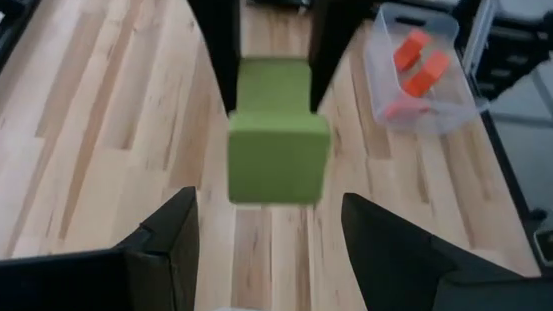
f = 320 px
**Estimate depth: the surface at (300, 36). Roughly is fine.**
56 centimeters

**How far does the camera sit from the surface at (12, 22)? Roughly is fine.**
43 centimeters

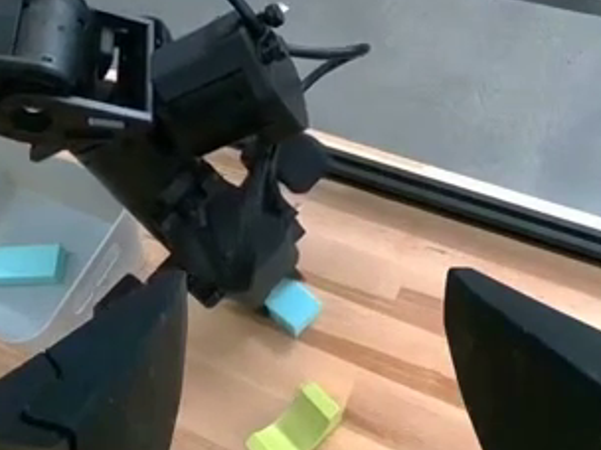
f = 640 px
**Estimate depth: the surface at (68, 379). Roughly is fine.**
7 centimeters

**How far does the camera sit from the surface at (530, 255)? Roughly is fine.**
51 centimeters

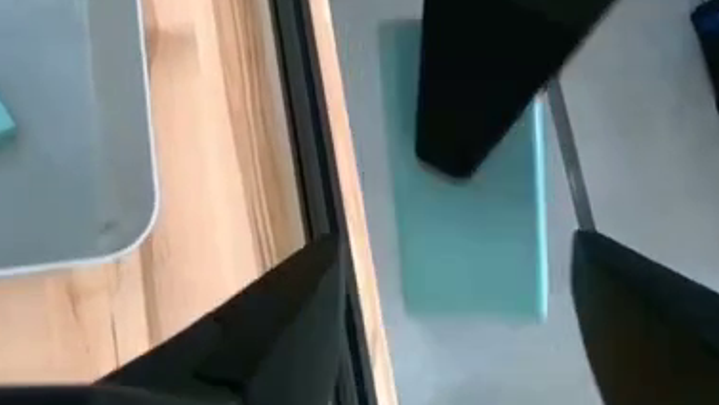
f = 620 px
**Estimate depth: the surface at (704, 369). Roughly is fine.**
7 centimeters

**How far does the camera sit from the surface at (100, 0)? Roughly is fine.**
32 centimeters

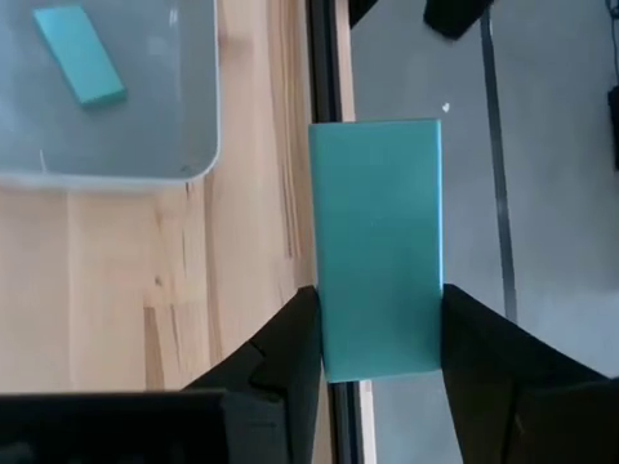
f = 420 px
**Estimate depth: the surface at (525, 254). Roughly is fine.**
181 centimeters

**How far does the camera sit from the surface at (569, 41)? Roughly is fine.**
211 centimeters

